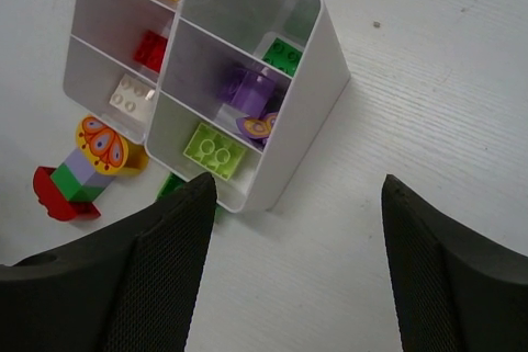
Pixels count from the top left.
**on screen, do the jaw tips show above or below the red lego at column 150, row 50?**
In the photo, the jaw tips are below the red lego at column 150, row 50.

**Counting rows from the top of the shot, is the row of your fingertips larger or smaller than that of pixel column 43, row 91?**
The row number is larger for the fingertips.

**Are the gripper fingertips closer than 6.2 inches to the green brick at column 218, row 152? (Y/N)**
N

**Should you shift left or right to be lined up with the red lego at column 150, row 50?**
It's left for the red lego at column 150, row 50.

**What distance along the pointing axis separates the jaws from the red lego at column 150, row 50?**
Approx. 22.9 centimeters.

